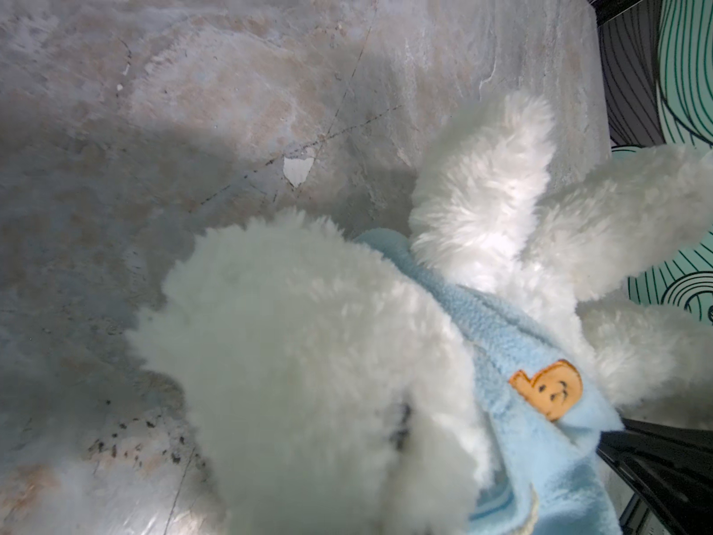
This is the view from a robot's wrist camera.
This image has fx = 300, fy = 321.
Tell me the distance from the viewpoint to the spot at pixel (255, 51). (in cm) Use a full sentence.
The spot at pixel (255, 51) has a depth from the camera of 16.5cm.
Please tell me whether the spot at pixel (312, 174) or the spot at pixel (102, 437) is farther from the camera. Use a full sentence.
Between the spot at pixel (312, 174) and the spot at pixel (102, 437), the more distant from the lens is the spot at pixel (312, 174).
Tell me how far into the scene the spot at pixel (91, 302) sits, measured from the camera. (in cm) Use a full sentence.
The spot at pixel (91, 302) sits 11.9cm from the camera.
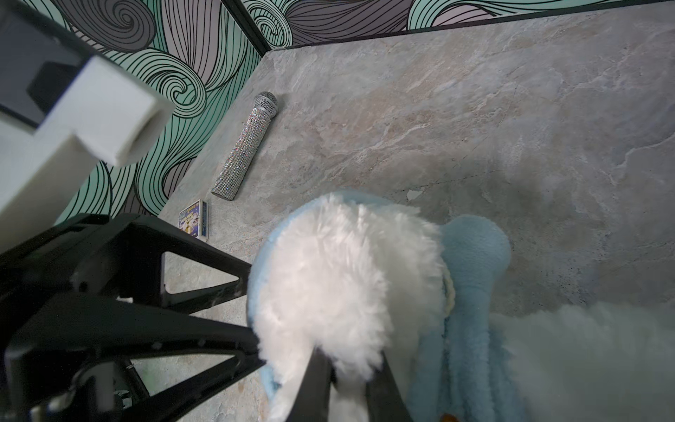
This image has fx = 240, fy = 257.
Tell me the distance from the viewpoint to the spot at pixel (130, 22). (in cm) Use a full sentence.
The spot at pixel (130, 22) has a depth from the camera of 48.5cm.
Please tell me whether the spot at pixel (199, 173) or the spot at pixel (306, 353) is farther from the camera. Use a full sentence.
Between the spot at pixel (199, 173) and the spot at pixel (306, 353), the more distant from the lens is the spot at pixel (199, 173).
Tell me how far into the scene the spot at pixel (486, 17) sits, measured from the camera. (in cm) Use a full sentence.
The spot at pixel (486, 17) sits 41.6cm from the camera.
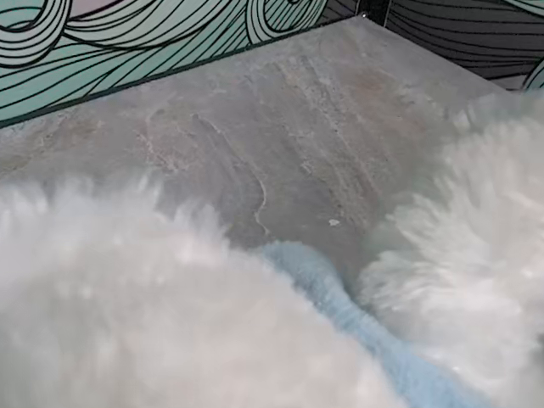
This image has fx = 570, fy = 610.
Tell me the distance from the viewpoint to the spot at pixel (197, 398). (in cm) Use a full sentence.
The spot at pixel (197, 398) has a depth from the camera of 6.5cm.
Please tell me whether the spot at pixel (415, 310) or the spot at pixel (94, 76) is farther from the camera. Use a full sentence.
Between the spot at pixel (415, 310) and the spot at pixel (94, 76), the more distant from the lens is the spot at pixel (94, 76).
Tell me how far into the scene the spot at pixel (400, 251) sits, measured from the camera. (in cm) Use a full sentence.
The spot at pixel (400, 251) sits 14.6cm from the camera.
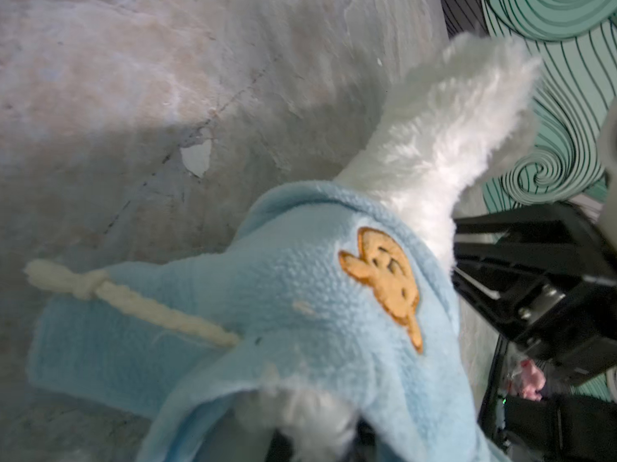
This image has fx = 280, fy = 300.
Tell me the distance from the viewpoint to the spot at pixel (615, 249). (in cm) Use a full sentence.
The spot at pixel (615, 249) has a depth from the camera of 15.8cm.
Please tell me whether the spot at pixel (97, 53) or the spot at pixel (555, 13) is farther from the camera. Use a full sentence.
Between the spot at pixel (97, 53) and the spot at pixel (555, 13), the more distant from the lens is the spot at pixel (555, 13).
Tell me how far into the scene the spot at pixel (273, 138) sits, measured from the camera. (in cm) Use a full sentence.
The spot at pixel (273, 138) sits 18.0cm from the camera.
